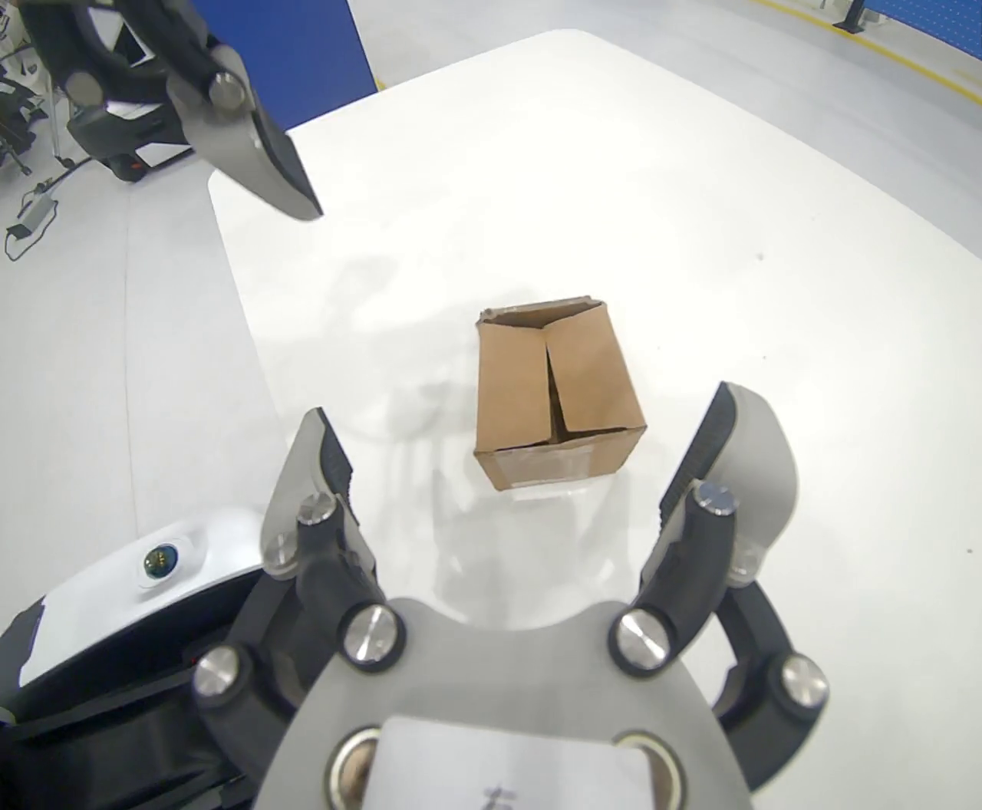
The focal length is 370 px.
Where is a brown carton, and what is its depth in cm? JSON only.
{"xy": [561, 397], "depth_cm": 18.7}
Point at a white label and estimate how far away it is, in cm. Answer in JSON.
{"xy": [427, 766], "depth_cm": 4.2}
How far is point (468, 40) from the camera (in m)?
2.046
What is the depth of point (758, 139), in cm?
39.3
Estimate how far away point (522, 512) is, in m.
0.233
